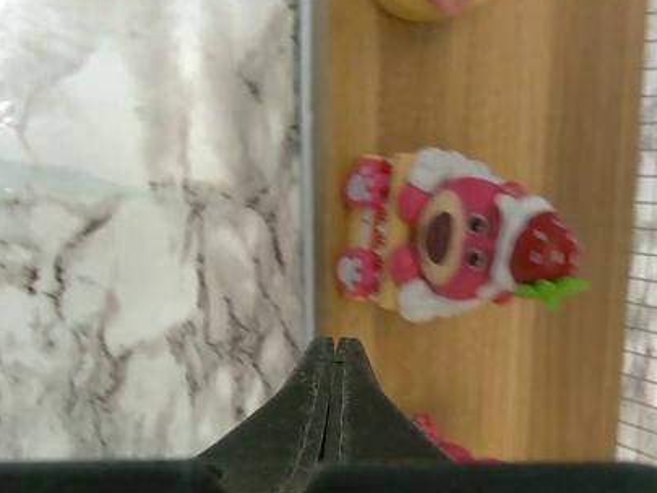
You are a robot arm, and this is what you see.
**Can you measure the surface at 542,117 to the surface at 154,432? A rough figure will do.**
193mm.

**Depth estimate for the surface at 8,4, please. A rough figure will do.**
161mm.

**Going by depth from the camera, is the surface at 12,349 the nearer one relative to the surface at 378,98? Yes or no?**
Yes.

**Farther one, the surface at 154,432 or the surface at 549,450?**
The surface at 549,450.

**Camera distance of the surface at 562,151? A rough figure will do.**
273mm.

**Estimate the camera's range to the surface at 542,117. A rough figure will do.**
263mm.

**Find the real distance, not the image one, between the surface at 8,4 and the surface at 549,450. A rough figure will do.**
272mm.

